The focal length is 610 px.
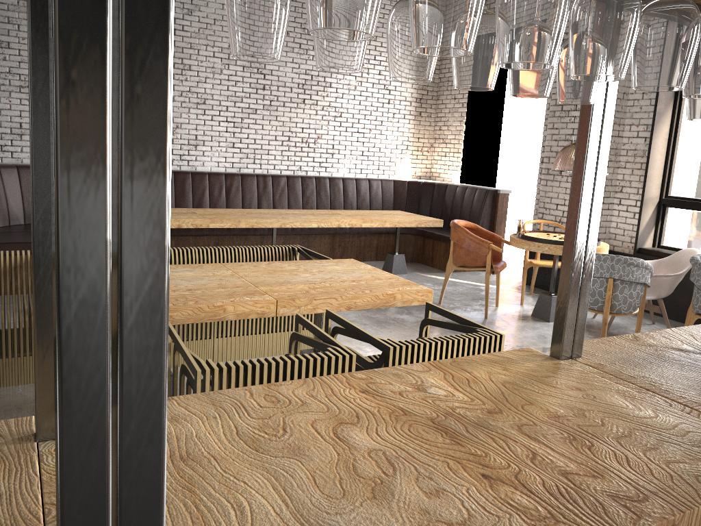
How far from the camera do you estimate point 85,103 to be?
428 millimetres

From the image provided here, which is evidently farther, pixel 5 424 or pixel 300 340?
pixel 300 340

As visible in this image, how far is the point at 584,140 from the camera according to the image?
1.51 m

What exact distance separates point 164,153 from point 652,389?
4.42 feet

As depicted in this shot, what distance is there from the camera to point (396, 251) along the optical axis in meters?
7.88

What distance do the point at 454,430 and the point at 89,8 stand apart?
3.15ft

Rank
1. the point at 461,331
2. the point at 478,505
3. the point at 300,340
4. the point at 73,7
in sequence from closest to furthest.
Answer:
the point at 73,7 < the point at 478,505 < the point at 300,340 < the point at 461,331

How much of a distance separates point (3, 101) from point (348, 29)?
7625mm

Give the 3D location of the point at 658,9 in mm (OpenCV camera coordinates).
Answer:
(480, -374, 945)

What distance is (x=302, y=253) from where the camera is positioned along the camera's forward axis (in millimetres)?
4958

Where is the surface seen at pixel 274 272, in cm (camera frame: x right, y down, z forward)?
(-48, 14, 380)

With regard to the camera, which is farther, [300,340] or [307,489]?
[300,340]

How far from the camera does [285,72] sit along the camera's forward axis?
8.58m

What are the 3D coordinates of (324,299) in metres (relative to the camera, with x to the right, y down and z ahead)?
(-0.14, 0.26, 3.27)

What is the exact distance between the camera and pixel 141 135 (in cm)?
45

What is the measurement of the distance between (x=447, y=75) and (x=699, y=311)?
19.8 ft

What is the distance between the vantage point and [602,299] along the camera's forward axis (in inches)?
181

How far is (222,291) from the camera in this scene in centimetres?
325

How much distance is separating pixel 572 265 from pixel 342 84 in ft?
26.0

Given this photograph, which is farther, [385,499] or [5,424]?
[5,424]

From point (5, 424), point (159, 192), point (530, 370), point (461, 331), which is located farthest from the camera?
point (461, 331)

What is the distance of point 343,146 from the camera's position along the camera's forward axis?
30.2 ft

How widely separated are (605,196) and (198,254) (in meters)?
4.70
